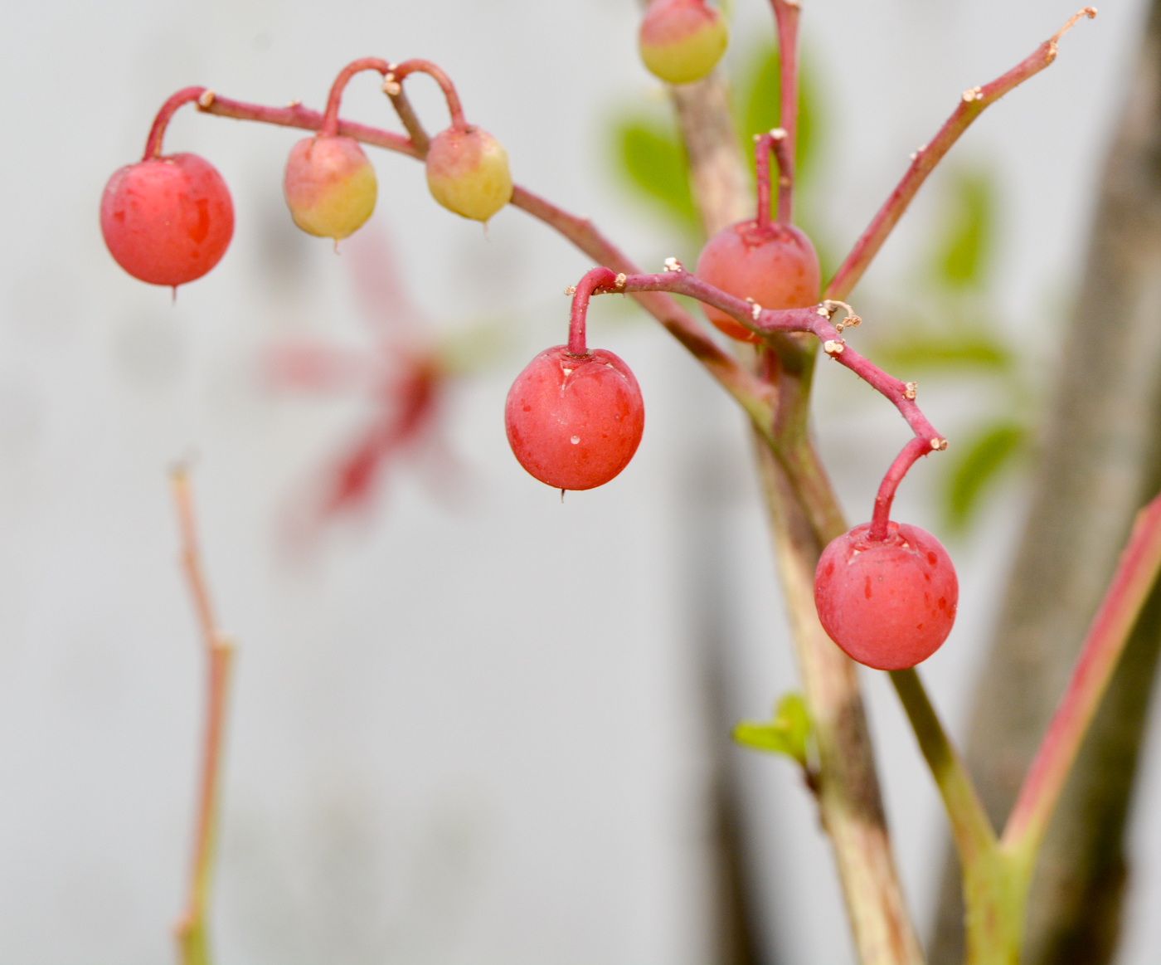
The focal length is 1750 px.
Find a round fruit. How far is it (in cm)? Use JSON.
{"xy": [886, 595], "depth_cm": 10.2}
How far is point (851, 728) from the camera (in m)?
0.140
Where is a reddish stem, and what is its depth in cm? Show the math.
Position in the image: (615, 260)
Edges: (197, 89), (838, 520)
Size in pixels = sqrt((838 - 197)^2 + (520 - 89)^2) = 772 px
Real size ≈ 5.2 cm
Distance = focal length * real size / size in pixels = 1750 * 5.2 / 772 = 11.8 cm
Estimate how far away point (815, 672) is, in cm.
14.1
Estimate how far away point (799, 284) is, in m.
0.115
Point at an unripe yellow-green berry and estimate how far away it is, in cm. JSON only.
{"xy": [328, 186], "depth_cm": 11.1}
